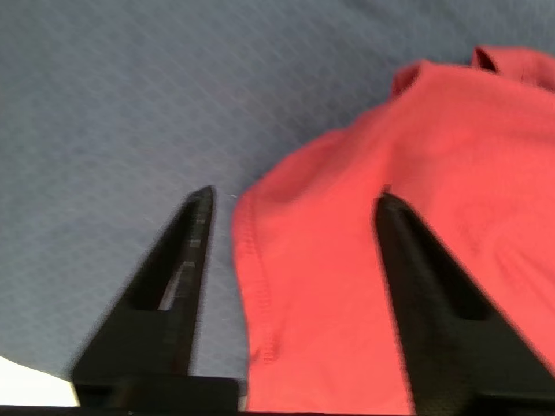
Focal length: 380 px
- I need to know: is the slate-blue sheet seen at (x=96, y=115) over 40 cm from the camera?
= Nope
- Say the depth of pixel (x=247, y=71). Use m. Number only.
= 0.174
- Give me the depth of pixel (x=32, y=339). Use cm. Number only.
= 21.1
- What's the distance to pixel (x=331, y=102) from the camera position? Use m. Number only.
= 0.181
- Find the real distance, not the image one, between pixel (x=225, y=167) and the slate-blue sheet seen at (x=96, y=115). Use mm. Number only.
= 65
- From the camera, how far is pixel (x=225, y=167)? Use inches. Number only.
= 7.1
